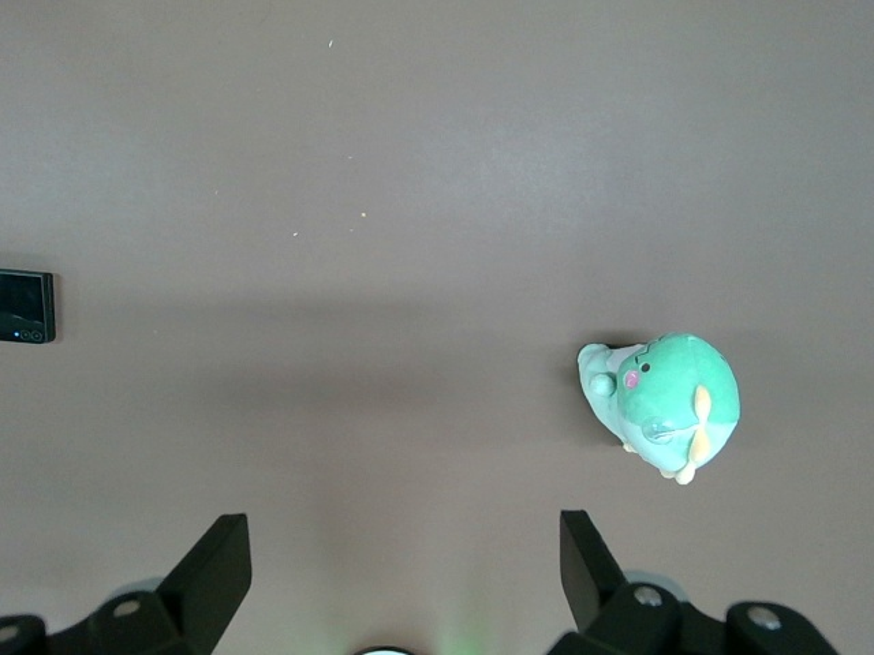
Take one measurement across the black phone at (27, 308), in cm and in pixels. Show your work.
Physical size ≈ 8.2 cm
Edges: (27, 272), (27, 341)
Size in the image = 341 - 272 = 69 px
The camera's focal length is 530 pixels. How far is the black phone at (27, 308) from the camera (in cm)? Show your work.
Distance from the camera = focal length · physical size / size in the image = 530 · 8.2 / 69 = 63.0 cm
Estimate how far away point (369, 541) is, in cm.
66.4
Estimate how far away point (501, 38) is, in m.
0.549
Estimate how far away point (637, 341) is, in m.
0.607
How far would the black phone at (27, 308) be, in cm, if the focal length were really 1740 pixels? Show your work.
Distance from the camera = focal length · physical size / size in the image = 1740 · 8.2 / 69 = 206.8 cm
